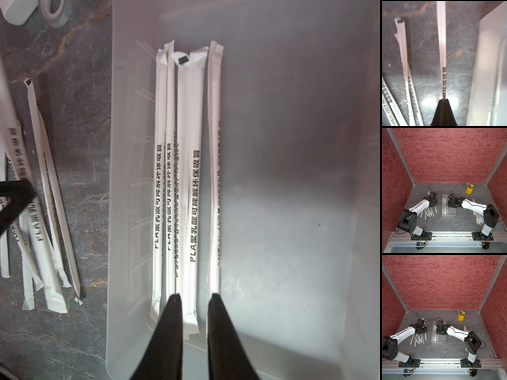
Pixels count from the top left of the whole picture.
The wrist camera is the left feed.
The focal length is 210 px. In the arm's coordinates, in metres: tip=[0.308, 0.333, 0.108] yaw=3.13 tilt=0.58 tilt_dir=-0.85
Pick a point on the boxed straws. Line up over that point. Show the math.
Boxed straws: pixel (195, 165)
Where the gripper would land: (237, 246)
Offset right in the picture ≈ -0.036 m
Offset up in the picture ≈ 0.065 m
Picture right, in the arm's axes = (cos(yaw), sin(yaw)) = (cos(3.13), sin(3.13)) = (-1.000, 0.012)
Picture up, in the arm's axes = (-sin(yaw), cos(yaw)) = (-0.012, -1.000)
Move = offset right × picture right + offset up × picture up = -0.036 × (-1.000, 0.012) + 0.065 × (-0.012, -1.000) = (0.035, -0.065) m
Target = tip + move = (0.308, 0.333) + (0.035, -0.065) = (0.343, 0.268) m
Length of the move = √(0.035² + (-0.065)²) = 0.074 m
Already lined up (within 0.02 m)? 0.074 ≥ 0.02, so no
